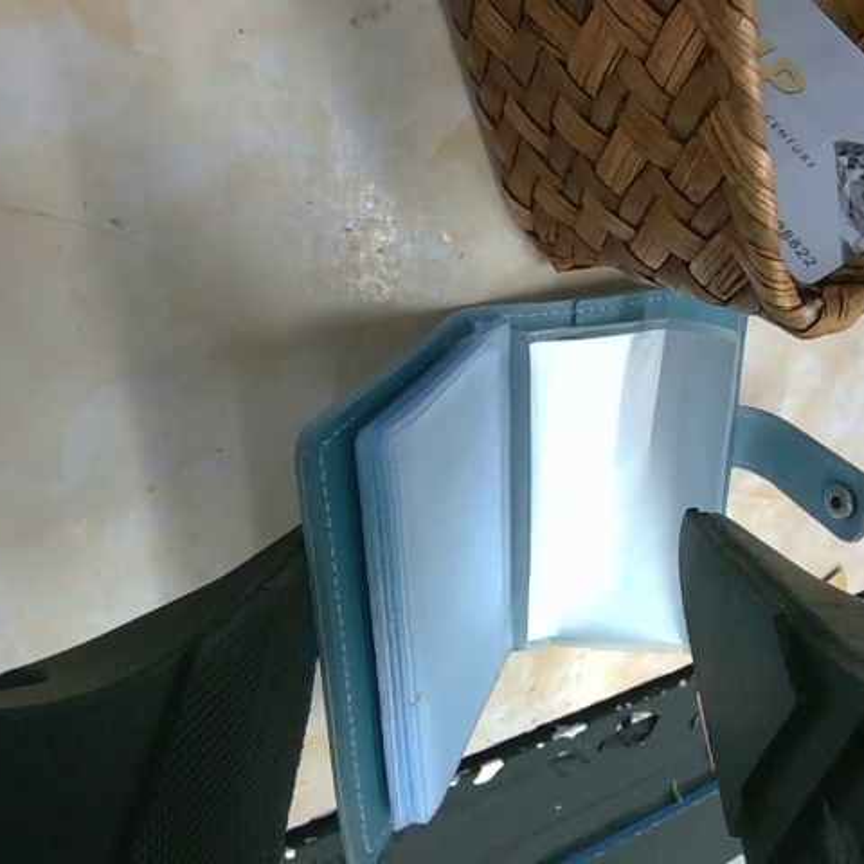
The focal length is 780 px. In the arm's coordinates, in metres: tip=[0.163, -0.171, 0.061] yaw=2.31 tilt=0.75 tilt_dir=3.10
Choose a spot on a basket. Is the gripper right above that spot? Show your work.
Basket: pixel (618, 94)
Going straight down, the gripper lands at: (478, 504)
Offset right in the picture ~ 0.016 m
Offset up in the picture ~ 0.077 m
Picture right, in the arm's axes = (cos(yaw), sin(yaw)) = (cos(2.31), sin(2.31)) = (-0.674, 0.739)
Picture up, in the arm's axes = (-sin(yaw), cos(yaw)) = (-0.739, -0.674)
Move = offset right * picture right + offset up * picture up = 0.016 * (-0.674, 0.739) + 0.077 * (-0.739, -0.674) = (-0.068, -0.040) m
New position = tip + move = (0.163, -0.171) + (-0.068, -0.040) = (0.095, -0.211) m
Length of the move = sqrt((-0.068)**2 + (-0.040)**2) = 0.079 m
Lined up (within 0.02 m)? 0.079 >= 0.02, so no
